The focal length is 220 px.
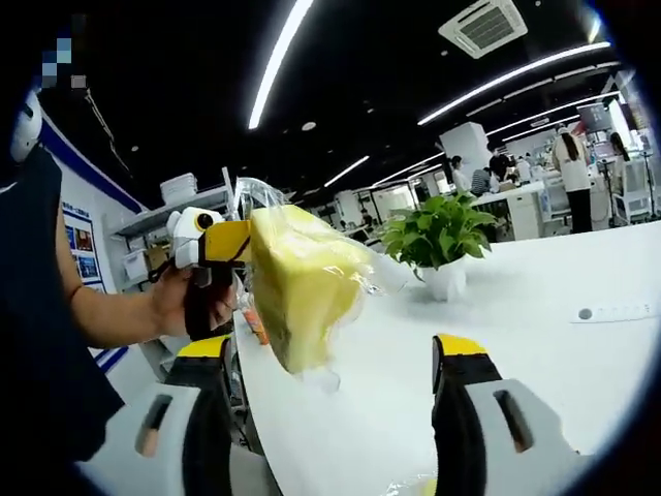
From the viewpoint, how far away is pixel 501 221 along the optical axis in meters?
2.71

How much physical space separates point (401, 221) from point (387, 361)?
386mm

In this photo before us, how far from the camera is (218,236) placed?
15.0cm

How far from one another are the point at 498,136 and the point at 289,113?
5.70 meters

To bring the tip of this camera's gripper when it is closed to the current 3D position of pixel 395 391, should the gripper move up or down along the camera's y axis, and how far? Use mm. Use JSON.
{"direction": "down", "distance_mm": 231}

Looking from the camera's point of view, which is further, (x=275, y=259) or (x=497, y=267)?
(x=497, y=267)

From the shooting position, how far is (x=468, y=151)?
4284 mm

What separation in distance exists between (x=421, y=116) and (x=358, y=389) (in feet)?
15.48

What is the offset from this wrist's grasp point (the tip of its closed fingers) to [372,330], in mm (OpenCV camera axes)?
(111, 208, 492)

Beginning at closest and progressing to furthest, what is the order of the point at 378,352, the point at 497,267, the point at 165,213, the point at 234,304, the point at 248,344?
the point at 234,304
the point at 378,352
the point at 497,267
the point at 248,344
the point at 165,213

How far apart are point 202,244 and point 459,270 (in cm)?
64.0

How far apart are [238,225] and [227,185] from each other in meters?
2.08

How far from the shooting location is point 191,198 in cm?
172.6

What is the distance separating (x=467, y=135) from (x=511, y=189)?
2.48m

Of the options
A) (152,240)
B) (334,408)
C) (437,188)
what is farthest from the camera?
(437,188)

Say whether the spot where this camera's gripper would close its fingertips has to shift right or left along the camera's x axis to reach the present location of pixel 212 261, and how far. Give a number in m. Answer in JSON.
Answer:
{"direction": "left", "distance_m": 0.109}

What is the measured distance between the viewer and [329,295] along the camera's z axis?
0.338ft

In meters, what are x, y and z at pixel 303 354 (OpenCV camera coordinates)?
(-0.017, 0.064, 0.113)

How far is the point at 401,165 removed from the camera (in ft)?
17.96

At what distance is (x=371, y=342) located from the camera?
1.813 feet

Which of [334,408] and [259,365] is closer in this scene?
[334,408]

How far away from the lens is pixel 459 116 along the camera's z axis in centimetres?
387.2

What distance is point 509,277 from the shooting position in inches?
20.82

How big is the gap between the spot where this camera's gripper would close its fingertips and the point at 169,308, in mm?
224

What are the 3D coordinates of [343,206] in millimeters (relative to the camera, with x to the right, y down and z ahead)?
(309, -1051, 6021)

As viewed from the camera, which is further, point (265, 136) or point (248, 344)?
point (265, 136)

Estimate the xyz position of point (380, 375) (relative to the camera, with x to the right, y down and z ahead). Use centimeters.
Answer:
(10.5, 28.7, 40.3)
